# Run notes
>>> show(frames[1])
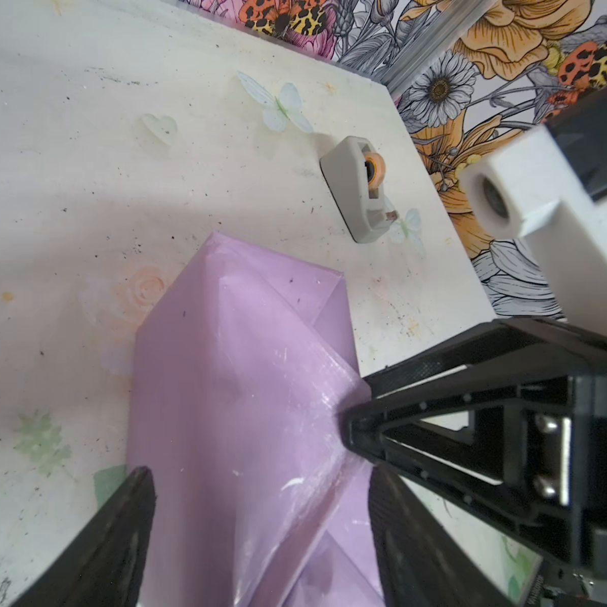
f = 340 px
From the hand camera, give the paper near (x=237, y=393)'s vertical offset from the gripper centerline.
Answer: 0.2 cm up
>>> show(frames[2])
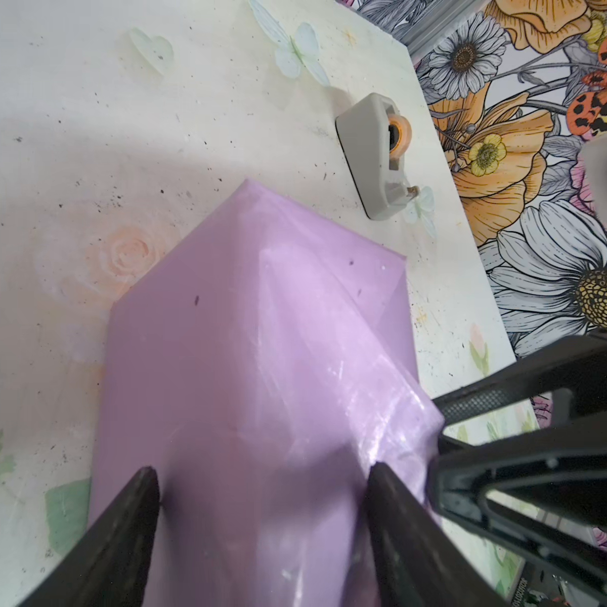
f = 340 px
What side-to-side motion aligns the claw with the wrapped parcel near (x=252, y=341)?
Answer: 0.2 cm left
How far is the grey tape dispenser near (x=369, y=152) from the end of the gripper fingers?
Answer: 35.1 cm
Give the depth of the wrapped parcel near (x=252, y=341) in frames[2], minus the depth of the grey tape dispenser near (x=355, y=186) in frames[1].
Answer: -33.1 cm
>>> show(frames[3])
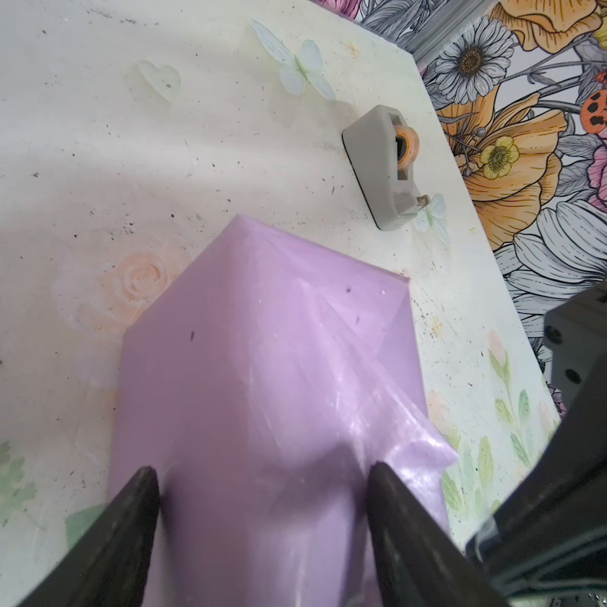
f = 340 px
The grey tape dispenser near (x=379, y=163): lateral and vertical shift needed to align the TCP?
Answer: 12.8 cm right, then 3.9 cm up
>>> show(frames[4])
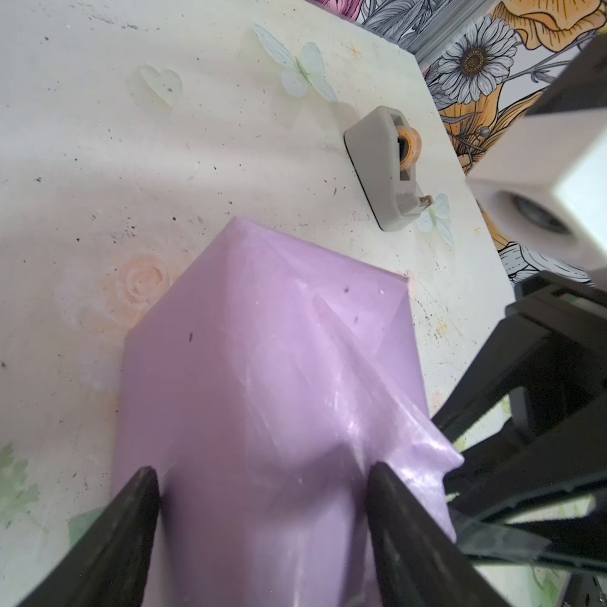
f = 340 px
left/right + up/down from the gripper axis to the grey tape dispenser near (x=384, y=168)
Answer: 13.2 cm right, then 3.5 cm up
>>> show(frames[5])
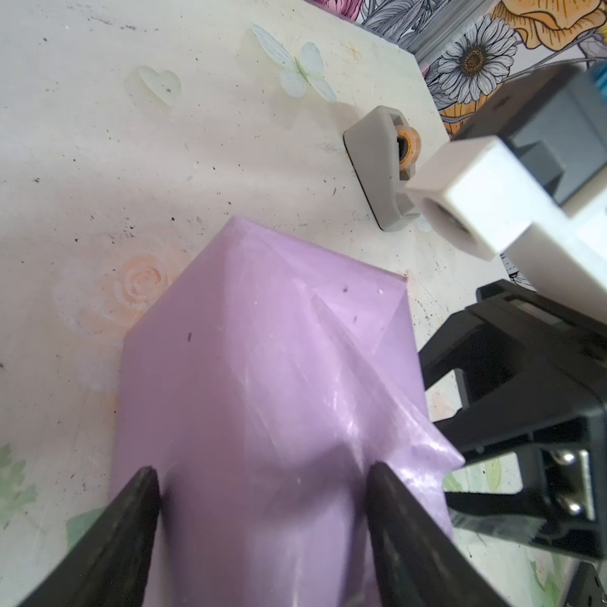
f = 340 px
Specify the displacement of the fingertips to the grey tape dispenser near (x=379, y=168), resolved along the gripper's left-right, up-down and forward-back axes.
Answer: 12.8 cm right, then 3.5 cm up, then 31.8 cm forward
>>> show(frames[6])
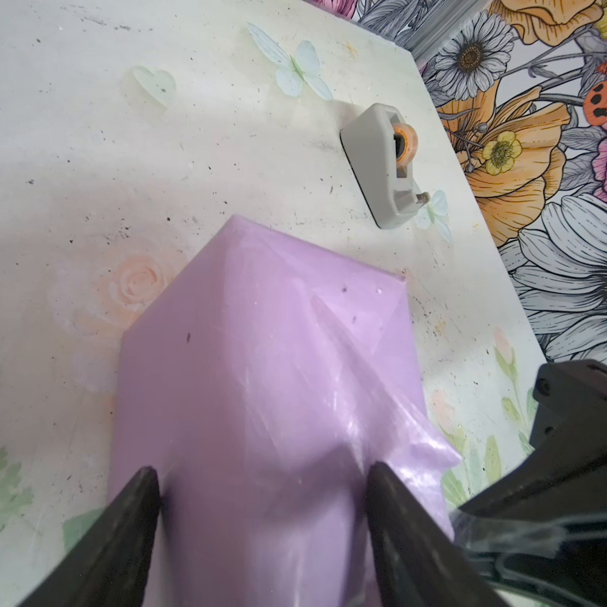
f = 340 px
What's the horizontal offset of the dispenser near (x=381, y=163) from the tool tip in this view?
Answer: 12.8 cm right
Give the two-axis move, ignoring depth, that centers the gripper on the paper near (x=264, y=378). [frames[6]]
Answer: 0.1 cm right, then 3.3 cm up
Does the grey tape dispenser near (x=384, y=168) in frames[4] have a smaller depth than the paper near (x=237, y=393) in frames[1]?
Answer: no
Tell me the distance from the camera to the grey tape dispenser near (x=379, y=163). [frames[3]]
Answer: 36.4 cm
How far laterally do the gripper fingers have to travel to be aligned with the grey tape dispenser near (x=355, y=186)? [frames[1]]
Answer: 11.6 cm right
